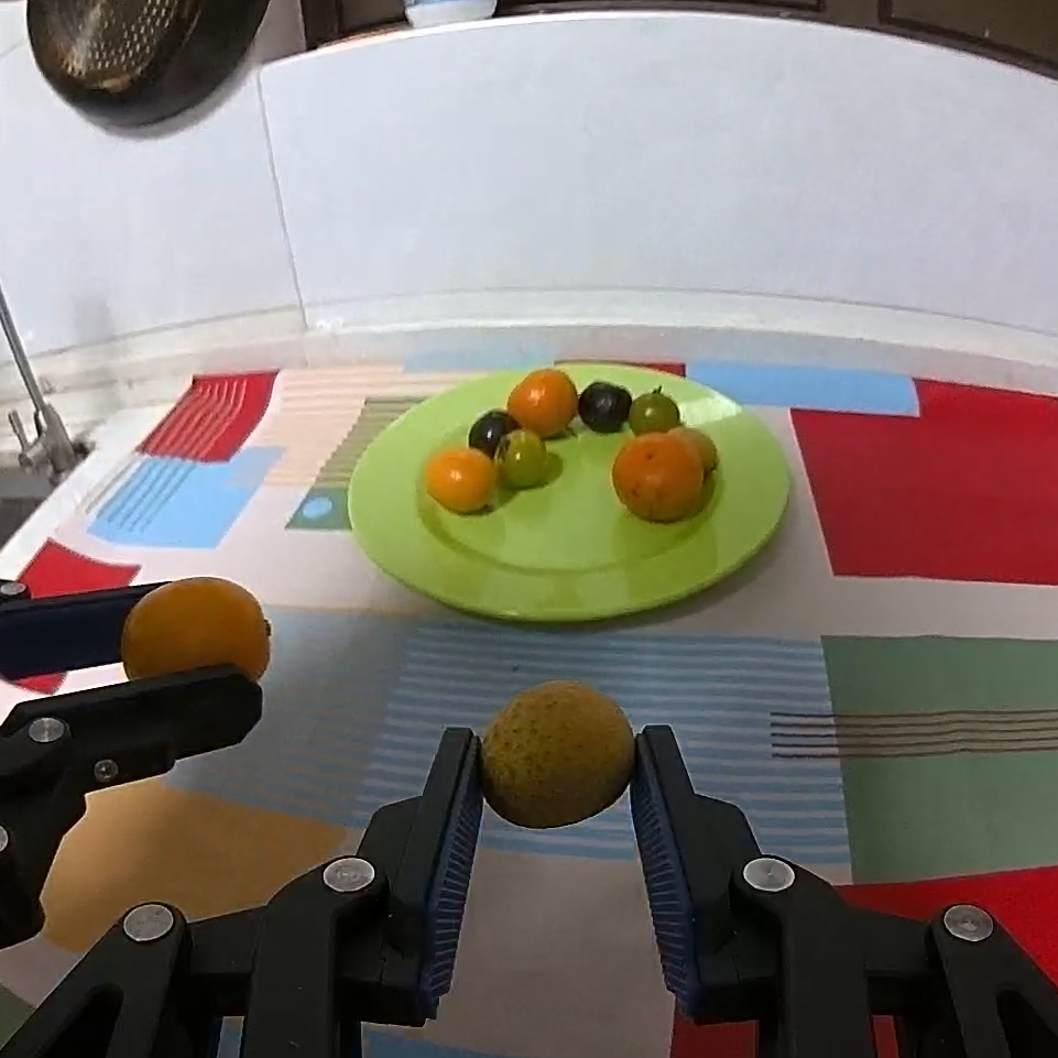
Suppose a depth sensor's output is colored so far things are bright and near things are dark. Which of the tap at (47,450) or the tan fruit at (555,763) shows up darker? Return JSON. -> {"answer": "the tan fruit"}
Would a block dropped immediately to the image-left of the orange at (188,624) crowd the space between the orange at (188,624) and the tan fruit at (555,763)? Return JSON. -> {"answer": "no"}
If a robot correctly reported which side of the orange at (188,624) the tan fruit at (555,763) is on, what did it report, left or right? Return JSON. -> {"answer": "right"}
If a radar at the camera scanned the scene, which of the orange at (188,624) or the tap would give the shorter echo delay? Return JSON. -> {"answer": "the orange"}
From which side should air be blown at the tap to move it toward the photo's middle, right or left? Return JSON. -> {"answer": "left"}
